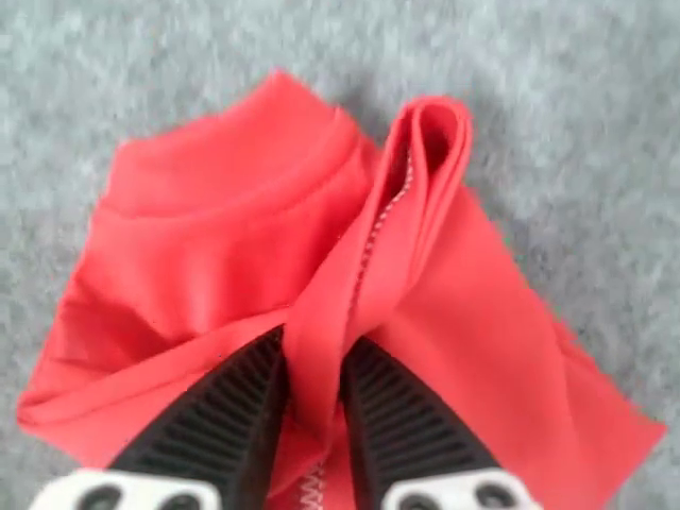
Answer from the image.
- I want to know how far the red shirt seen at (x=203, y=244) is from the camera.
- 129 mm.
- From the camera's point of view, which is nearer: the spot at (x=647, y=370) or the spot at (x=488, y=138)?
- The spot at (x=488, y=138).
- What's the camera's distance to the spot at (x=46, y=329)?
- 154 mm.
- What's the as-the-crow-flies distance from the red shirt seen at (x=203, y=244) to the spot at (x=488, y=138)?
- 89 mm.
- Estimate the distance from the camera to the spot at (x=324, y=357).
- 119 mm.
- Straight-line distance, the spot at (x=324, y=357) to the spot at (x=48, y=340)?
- 83 mm.
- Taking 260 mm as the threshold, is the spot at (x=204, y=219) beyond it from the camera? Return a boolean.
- False
